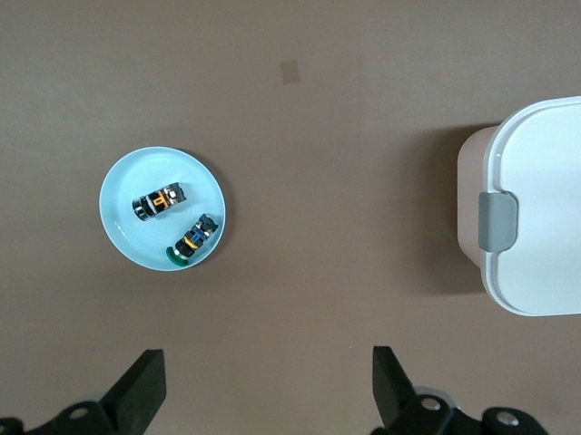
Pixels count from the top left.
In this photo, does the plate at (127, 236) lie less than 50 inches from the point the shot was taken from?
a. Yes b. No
a
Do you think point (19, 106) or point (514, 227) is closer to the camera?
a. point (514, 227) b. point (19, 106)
a
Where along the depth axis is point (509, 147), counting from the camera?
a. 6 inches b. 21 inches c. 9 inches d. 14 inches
d
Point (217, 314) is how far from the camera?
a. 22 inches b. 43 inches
a
